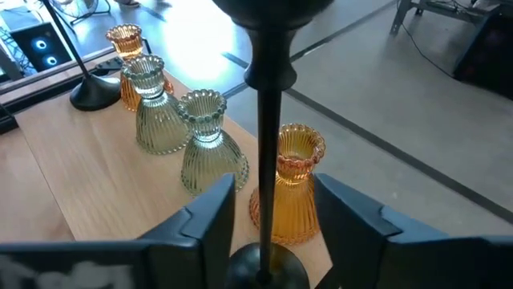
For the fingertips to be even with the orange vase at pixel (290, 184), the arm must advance 2.9 in.
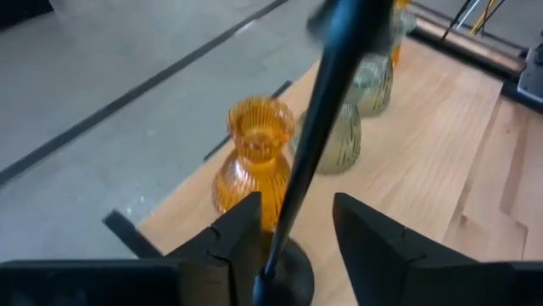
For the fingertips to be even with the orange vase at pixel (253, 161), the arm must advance 2.9 in.
